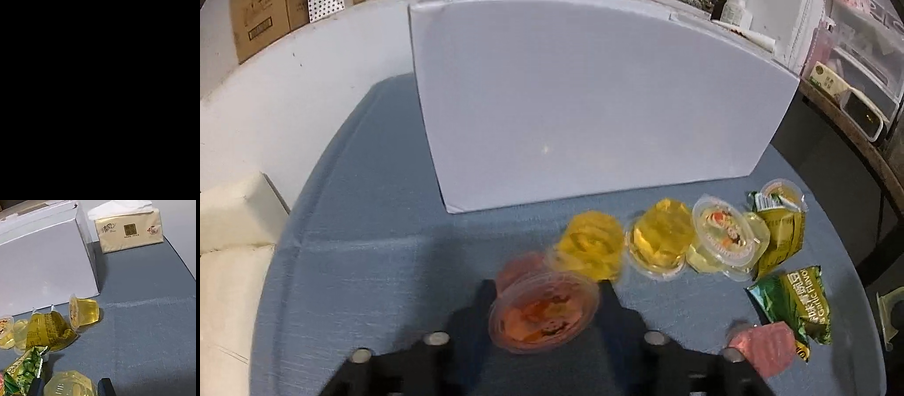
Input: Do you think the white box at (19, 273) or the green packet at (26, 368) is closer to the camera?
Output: the green packet
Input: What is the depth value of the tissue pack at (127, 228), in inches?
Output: 15.8 in
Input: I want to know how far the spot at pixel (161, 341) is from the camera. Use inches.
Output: 8.5 in
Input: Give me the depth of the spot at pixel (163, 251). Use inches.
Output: 15.4 in
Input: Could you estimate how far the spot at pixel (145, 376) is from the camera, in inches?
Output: 7.3 in
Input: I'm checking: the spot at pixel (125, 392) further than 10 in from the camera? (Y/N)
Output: N
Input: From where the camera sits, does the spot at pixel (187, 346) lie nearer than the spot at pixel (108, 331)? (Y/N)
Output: Y
